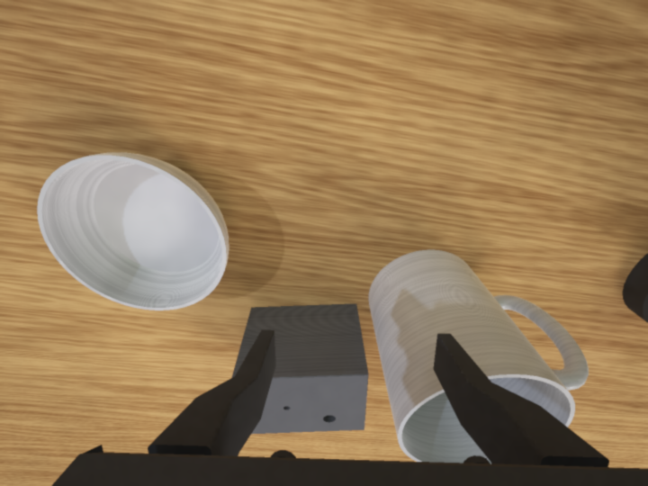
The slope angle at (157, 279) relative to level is 58°.
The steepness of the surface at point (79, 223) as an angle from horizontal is 62°.
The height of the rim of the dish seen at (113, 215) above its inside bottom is 3 cm.
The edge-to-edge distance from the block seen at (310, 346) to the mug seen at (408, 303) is 1 cm.
